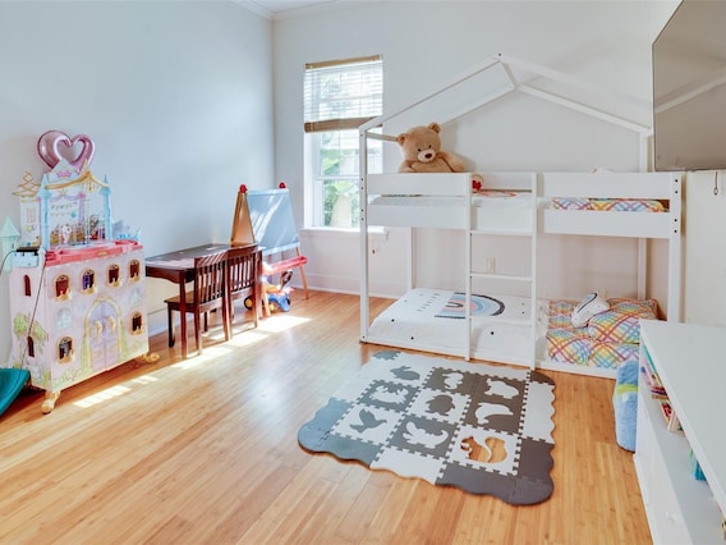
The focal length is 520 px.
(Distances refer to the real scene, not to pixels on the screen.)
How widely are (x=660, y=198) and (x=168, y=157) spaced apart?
10.7ft

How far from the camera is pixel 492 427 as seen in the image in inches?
92.8

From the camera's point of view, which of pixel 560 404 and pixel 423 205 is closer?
pixel 560 404

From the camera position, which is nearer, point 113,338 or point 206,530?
point 206,530

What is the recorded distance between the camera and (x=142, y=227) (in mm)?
3705

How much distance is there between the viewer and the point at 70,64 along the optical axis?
3132 mm

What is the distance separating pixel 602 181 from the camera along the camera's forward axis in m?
2.84

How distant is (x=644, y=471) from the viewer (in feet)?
6.12

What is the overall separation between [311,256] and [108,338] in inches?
99.1

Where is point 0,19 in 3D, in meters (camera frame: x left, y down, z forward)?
(1.92, -1.33, 2.75)

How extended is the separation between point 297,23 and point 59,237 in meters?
3.22

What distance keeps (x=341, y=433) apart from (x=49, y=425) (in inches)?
55.0

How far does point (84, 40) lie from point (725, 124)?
3.39 metres

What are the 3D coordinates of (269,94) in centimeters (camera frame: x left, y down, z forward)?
(91, -173, 507)

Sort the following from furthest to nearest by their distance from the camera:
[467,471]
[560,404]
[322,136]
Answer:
[322,136] > [560,404] > [467,471]

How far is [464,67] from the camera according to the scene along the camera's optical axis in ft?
14.1

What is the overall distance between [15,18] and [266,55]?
2.49 metres

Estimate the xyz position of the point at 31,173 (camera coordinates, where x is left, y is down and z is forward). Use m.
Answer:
(1.89, -0.56, 2.96)

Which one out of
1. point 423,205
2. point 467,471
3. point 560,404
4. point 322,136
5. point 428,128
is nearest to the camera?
point 467,471

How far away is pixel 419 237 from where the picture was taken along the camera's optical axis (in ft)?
15.2

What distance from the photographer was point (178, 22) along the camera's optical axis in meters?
3.90

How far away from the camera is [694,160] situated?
1.88 m

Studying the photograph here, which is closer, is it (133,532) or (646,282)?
(133,532)
